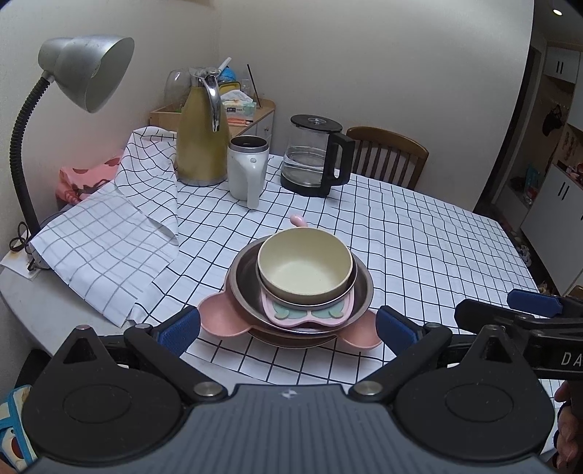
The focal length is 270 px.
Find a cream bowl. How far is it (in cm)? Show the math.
Pixel: (304, 265)
Edges: (257, 265), (352, 265)
Size in the image = 352 − 257 = 95 px
True size ≈ 11.1 cm
Distance = focal length × true size ÷ size in the image = 270 × 11.1 ÷ 95 = 31.5 cm
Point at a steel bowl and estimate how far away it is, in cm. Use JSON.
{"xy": [246, 287], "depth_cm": 33.4}
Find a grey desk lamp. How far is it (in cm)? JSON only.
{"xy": [87, 68], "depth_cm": 23.8}
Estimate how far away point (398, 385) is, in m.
0.06
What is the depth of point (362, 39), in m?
1.00
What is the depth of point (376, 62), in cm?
105.9
